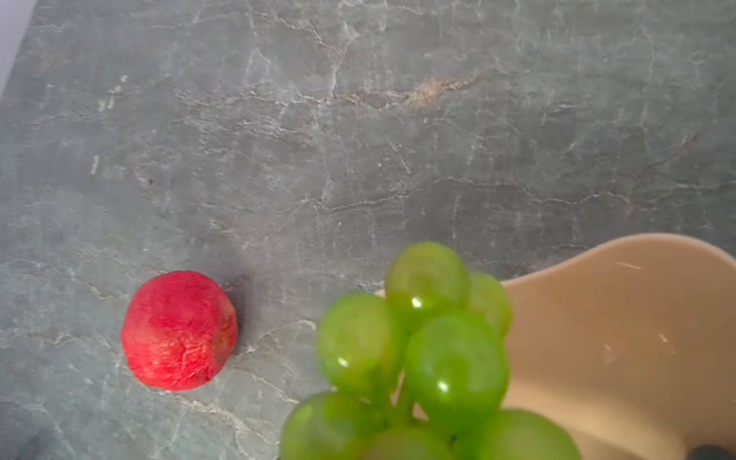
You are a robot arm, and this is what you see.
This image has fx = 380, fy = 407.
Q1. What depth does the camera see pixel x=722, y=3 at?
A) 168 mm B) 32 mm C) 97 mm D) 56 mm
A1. A

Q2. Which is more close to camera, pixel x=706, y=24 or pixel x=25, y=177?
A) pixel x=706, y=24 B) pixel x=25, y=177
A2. A

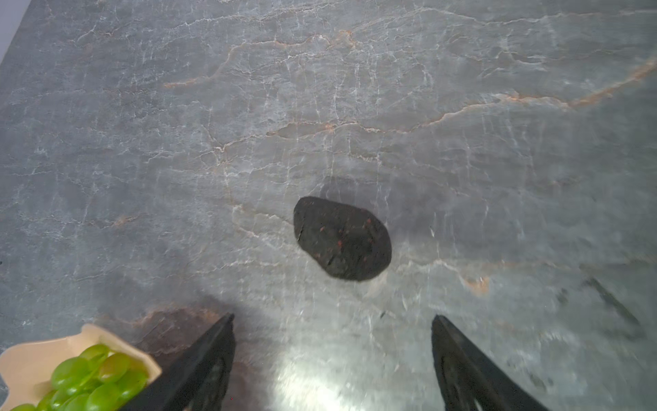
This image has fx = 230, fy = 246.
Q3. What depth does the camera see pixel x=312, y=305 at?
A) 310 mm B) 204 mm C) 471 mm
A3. B

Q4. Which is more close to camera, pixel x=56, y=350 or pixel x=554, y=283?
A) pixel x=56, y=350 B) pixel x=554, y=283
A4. B

